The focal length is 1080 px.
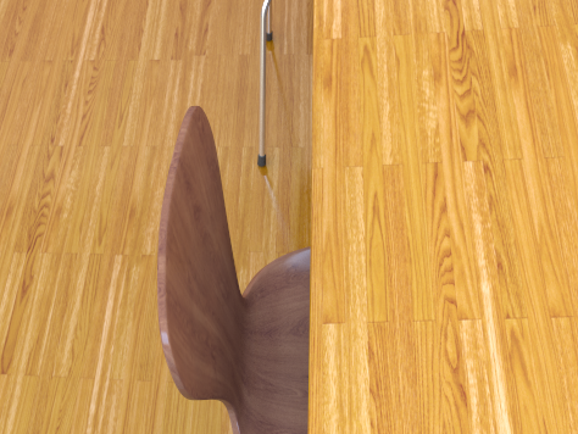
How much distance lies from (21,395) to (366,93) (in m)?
0.87

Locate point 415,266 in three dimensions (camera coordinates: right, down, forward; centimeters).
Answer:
(14, 6, 123)

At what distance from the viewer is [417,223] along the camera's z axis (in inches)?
50.0

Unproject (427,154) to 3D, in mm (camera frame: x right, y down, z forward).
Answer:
(170, -77, 1345)

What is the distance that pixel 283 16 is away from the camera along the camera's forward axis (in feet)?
8.38

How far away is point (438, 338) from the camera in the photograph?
1.16 metres

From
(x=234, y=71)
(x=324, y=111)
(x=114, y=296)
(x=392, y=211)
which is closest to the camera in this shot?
(x=392, y=211)

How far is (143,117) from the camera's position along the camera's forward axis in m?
2.36

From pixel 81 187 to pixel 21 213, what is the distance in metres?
0.13

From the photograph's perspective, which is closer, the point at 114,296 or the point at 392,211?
the point at 392,211

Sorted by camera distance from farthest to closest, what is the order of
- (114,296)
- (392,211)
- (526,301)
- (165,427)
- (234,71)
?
1. (234,71)
2. (114,296)
3. (165,427)
4. (392,211)
5. (526,301)

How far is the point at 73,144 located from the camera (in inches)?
91.2

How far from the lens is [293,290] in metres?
1.50

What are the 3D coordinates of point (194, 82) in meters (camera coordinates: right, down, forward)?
(-0.21, -0.30, 2.42)

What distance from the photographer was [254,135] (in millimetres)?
2283

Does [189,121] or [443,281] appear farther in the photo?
[189,121]

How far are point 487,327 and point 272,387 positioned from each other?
35 cm

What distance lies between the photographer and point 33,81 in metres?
2.47

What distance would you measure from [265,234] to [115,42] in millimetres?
735

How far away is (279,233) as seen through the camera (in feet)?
6.86

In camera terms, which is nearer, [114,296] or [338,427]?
[338,427]

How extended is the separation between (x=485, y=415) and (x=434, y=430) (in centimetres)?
5

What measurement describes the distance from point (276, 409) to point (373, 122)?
387 mm
